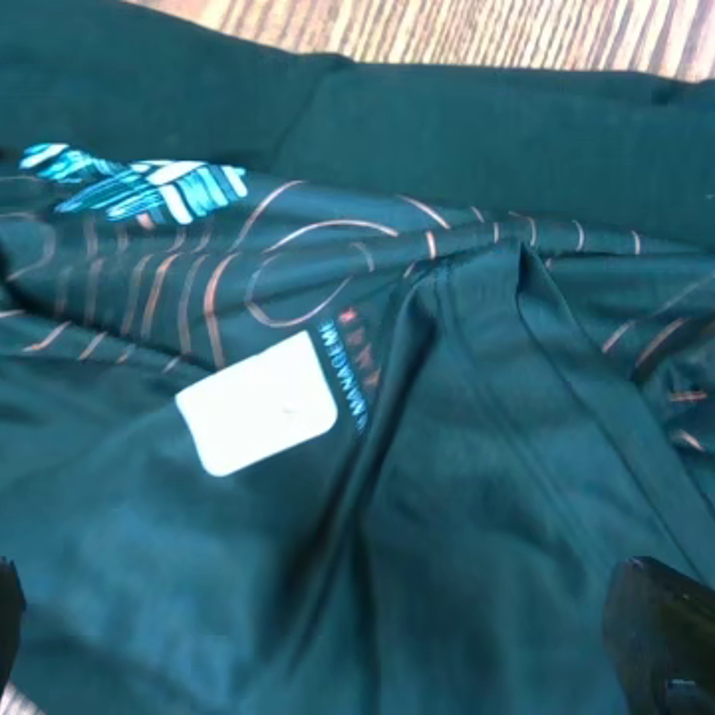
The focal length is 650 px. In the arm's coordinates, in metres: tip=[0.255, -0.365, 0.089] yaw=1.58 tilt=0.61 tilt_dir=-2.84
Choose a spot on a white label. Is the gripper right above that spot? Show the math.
White label: pixel (259, 408)
Where the gripper would land: (370, 532)
Offset right in the picture ≈ -0.028 m
Offset up in the picture ≈ 0.032 m
Picture right, in the arm's axes = (cos(yaw), sin(yaw)) = (cos(1.58), sin(1.58)) = (-0.009, 1.000)
Picture up, in the arm's axes = (-sin(yaw), cos(yaw)) = (-1.000, -0.009)
Move = offset right × picture right + offset up × picture up = -0.028 × (-0.009, 1.000) + 0.032 × (-1.000, -0.009) = (-0.032, -0.028) m
Target = tip + move = (0.255, -0.365) + (-0.032, -0.028) = (0.223, -0.393) m
Length of the move = √((-0.032)² + (-0.028)²) = 0.043 m
Lined up (within 0.02 m)? 0.043 ≥ 0.02, so no
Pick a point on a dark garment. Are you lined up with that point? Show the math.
Dark garment: pixel (501, 354)
Where the gripper would land: (370, 532)
Offset right in the picture ≈ 0.034 m
Offset up in the picture ≈ 0.046 m
Picture right, in the arm's axes = (cos(yaw), sin(yaw)) = (cos(1.58), sin(1.58)) = (-0.009, 1.000)
Picture up, in the arm's axes = (-sin(yaw), cos(yaw)) = (-1.000, -0.009)
Move = offset right × picture right + offset up × picture up = 0.034 × (-0.009, 1.000) + 0.046 × (-1.000, -0.009) = (-0.046, 0.034) m
Target = tip + move = (0.255, -0.365) + (-0.046, 0.034) = (0.209, -0.331) m
Length of the move = √((-0.046)² + 0.034²) = 0.057 m
Lined up (within 0.02 m)? 0.057 ≥ 0.02, so no
